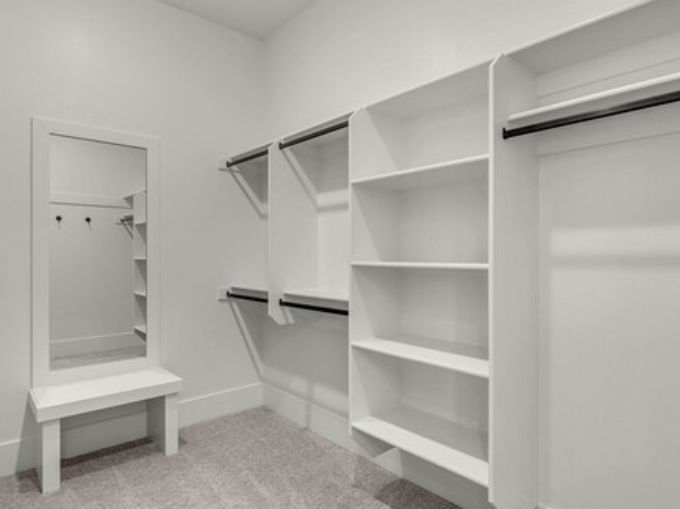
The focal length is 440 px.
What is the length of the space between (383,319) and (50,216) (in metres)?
2.03

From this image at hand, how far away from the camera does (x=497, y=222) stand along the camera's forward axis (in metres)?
1.57

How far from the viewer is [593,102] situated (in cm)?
147

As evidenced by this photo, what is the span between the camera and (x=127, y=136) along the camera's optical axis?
2921 millimetres

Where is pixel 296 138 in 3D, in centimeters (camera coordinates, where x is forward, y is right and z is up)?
(257, -25, 68)

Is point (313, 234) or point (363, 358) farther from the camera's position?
point (313, 234)

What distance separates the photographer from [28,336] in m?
2.60

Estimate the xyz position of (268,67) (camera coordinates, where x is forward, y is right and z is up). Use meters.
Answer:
(3.47, -0.55, 1.45)

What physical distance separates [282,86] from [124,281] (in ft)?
5.78

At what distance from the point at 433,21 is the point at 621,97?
1.11 m

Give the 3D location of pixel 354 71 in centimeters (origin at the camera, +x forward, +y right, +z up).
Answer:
(266, 9, 111)

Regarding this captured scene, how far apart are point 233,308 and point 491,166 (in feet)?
7.80

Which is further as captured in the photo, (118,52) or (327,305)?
(118,52)

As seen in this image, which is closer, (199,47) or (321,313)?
(321,313)

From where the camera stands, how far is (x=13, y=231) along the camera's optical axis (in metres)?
2.56

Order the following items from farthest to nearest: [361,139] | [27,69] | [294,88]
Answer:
[294,88] → [27,69] → [361,139]

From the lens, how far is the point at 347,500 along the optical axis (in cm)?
214

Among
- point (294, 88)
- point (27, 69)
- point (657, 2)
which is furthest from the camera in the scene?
point (294, 88)

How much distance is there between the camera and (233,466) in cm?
253

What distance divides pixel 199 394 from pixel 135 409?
42 centimetres

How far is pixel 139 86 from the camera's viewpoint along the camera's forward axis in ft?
9.82

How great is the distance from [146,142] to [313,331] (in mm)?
1674

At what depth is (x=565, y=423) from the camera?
1696 mm
